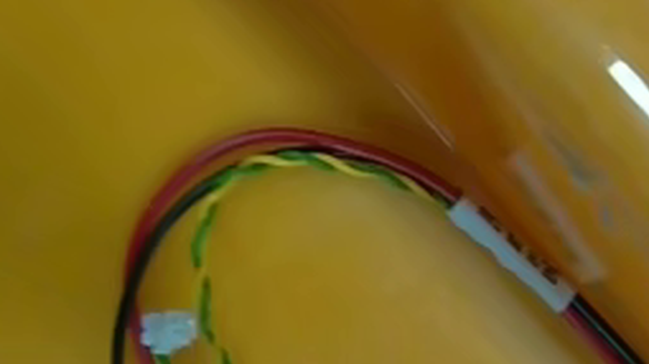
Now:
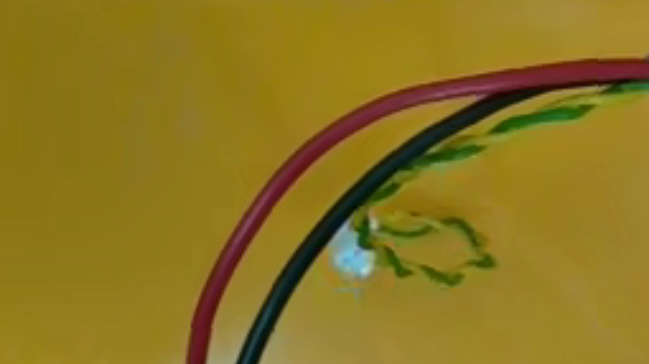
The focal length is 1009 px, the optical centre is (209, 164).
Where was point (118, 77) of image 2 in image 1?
out of view
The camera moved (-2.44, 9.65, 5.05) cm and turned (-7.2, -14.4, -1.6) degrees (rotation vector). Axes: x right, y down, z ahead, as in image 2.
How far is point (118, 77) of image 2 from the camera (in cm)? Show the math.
Same point in image 1: out of view, so can't triangulate
Depth ≈ 14.6 cm
